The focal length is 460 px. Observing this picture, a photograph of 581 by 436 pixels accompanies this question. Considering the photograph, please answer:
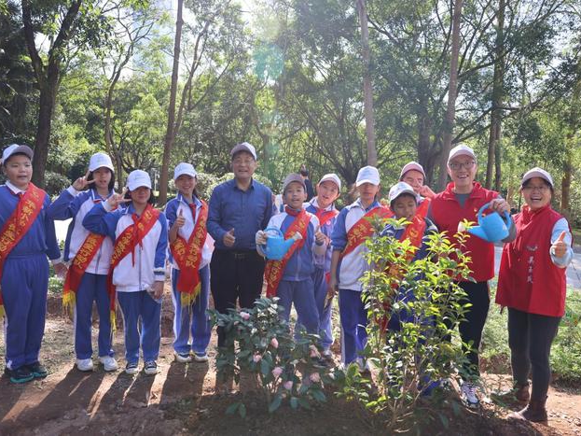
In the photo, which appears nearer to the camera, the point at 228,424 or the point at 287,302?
the point at 228,424

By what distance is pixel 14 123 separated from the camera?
21.4 metres

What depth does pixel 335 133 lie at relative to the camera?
74.8ft

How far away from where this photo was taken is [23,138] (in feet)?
70.4

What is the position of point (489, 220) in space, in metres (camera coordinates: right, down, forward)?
(1.35, 0.02, 3.15)

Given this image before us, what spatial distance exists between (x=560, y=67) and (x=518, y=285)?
45.8ft

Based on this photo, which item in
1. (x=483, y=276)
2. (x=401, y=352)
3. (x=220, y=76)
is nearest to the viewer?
(x=401, y=352)

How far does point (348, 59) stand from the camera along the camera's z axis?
1815 centimetres

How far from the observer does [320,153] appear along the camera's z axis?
2627cm

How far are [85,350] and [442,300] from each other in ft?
9.80

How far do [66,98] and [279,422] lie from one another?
28.0m

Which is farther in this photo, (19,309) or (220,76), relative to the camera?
(220,76)

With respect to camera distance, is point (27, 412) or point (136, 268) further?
point (136, 268)

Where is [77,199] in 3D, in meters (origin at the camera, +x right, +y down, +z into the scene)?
(-1.81, -0.16, 3.82)

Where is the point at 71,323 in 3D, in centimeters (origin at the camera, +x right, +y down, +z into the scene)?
(-251, 120, 515)

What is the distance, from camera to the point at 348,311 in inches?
151

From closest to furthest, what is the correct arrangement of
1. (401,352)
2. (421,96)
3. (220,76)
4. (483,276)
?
(401,352) → (483,276) → (421,96) → (220,76)

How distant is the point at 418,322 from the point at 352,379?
0.51m

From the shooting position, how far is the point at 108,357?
12.9ft

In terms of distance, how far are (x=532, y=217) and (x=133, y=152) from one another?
1503 inches

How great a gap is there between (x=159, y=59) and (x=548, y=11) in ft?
64.0

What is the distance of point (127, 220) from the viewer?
379 cm

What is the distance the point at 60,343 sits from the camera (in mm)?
4542
